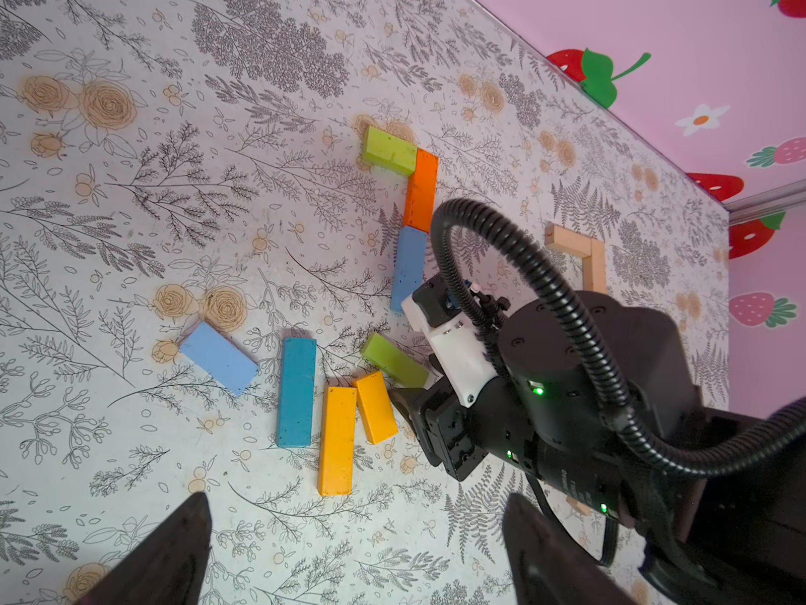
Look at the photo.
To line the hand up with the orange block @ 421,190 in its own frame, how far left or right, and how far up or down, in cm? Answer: It's 6.9cm right and 3.4cm up.
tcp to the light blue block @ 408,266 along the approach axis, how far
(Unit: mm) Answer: Roughly 277mm.
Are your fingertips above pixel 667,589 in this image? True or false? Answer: True.
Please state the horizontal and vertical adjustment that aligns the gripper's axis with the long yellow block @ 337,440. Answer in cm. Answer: Move 2.1cm left and 14.8cm down.
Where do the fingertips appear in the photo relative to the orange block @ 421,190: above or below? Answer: The fingertips appear below the orange block @ 421,190 in the photo.
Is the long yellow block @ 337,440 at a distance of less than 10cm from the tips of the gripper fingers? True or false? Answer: False.
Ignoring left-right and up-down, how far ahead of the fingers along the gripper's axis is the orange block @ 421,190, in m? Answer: Estimated 0.329m.
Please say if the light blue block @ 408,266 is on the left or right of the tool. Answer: Looks like right.
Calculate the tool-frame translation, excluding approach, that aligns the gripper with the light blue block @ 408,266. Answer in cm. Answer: Move 5.1cm right and 3.2cm down.
